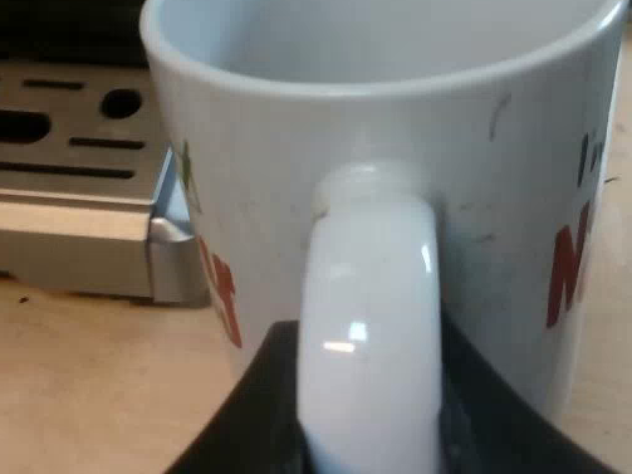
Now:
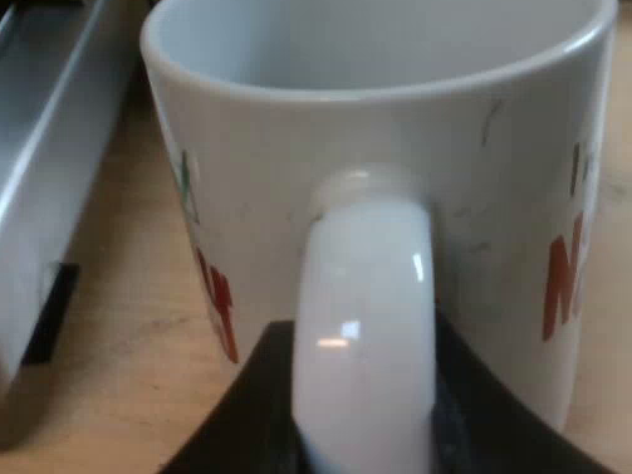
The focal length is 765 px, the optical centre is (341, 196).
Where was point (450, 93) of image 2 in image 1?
moved
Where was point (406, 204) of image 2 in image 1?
moved
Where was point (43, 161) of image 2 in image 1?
hidden
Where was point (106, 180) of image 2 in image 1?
hidden
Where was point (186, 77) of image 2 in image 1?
moved
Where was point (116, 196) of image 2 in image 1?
hidden
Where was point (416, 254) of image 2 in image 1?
moved
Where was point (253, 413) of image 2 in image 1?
on the gripper
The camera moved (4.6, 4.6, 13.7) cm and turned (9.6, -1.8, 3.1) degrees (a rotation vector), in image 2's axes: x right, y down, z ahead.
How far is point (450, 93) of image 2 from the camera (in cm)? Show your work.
In image 1: it moved, so can't triangulate
Depth by eye ~ 10.6 cm
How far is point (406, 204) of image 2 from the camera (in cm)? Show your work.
In image 1: it moved, so can't triangulate
Depth by eye ~ 10.6 cm
